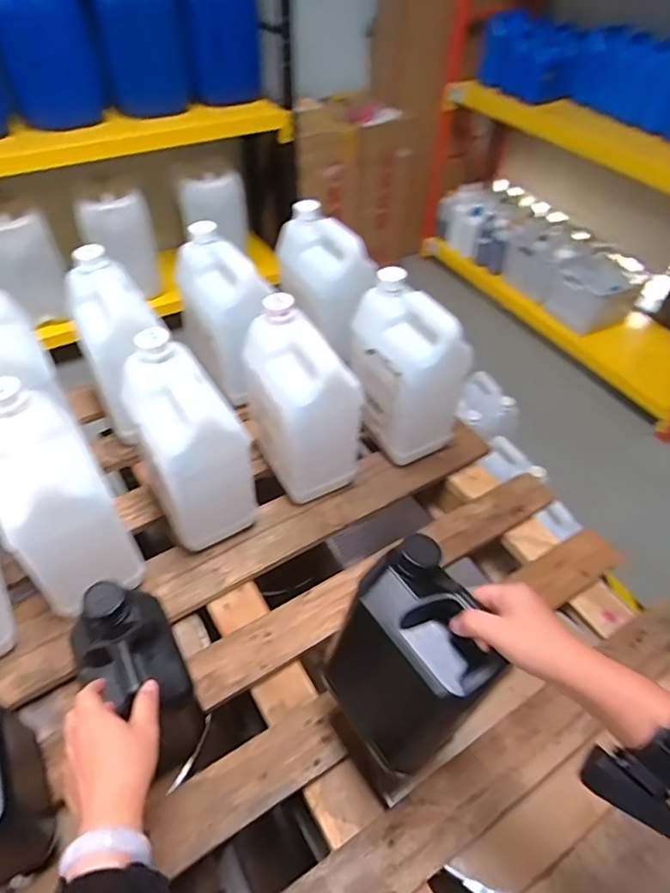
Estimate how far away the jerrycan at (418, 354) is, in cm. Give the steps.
Endpoints: (388, 266), (432, 453)
Real span ~ 33.2 cm
Span in the image = sqrt((432 - 388)**2 + (453 - 266)**2) = 192 px
Focal length ~ 540 px
Depth = focal length * real span / span in the image = 540 * 33.2 / 192 = 93.4 cm
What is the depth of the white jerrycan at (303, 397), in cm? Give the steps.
Endpoints: (272, 293), (331, 492)
Real span ~ 33.2 cm
Span in the image = sqrt((331 - 272)**2 + (492 - 293)**2) = 208 px
Depth = focal length * real span / span in the image = 540 * 33.2 / 208 = 86.2 cm
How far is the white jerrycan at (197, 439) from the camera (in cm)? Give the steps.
Endpoints: (140, 331), (234, 534)
Real span ~ 32.6 cm
Span in the image = sqrt((234 - 140)**2 + (534 - 331)**2) = 224 px
Depth = focal length * real span / span in the image = 540 * 32.6 / 224 = 78.6 cm
